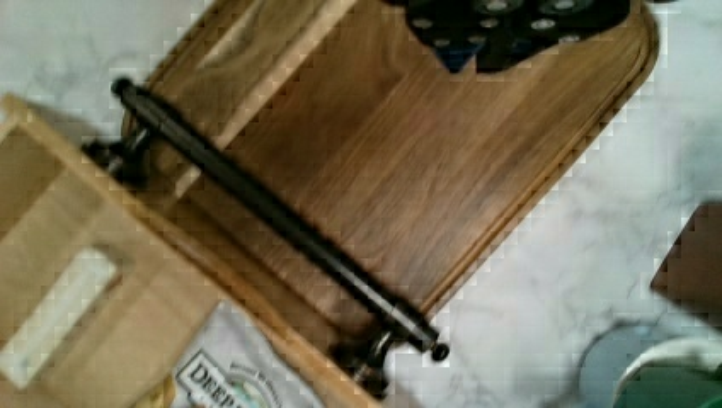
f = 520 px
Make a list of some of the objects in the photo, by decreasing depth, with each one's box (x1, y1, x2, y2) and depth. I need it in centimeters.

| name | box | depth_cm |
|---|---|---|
| wooden cabinet | [0, 0, 657, 408] | 43.2 |
| wooden drawer | [0, 97, 375, 408] | 43.0 |
| white rectangular block | [0, 248, 117, 389] | 39.4 |
| silver snack bag | [136, 301, 324, 408] | 39.2 |

